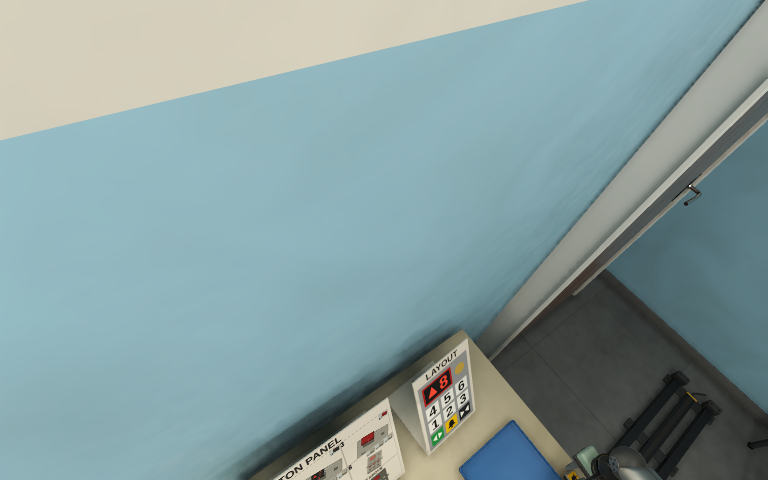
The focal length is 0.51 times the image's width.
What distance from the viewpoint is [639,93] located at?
740 mm

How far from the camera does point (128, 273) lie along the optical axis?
0.994 feet

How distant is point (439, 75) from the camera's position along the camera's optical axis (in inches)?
13.97

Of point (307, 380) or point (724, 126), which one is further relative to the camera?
point (724, 126)

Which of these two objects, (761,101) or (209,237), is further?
(761,101)

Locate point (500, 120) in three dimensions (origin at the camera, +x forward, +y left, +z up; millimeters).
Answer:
(486, -141, 144)

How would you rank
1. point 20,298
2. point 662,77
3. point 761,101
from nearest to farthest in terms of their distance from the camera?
point 20,298 < point 662,77 < point 761,101

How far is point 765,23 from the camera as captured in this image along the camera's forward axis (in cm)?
78.9

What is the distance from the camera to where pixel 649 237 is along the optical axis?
7.540 ft

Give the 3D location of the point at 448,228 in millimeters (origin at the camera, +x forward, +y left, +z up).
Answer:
(649, -104, 19)

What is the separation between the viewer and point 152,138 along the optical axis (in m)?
0.237

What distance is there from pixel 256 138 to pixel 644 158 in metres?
1.121

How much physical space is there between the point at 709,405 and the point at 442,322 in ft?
6.396

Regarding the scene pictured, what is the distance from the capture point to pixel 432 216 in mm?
574

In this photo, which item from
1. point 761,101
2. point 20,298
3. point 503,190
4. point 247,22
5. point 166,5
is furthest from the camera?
point 761,101

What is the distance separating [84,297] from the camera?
0.294 m

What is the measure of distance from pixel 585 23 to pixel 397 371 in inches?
45.14

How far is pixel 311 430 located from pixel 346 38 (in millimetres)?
1170

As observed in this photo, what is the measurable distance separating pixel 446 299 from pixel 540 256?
566mm

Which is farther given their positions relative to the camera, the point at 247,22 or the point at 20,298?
the point at 20,298

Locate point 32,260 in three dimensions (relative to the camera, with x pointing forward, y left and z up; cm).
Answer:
(24.7, 21.6, -1.3)

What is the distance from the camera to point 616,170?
112.3 cm

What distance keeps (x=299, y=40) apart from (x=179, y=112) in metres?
0.084
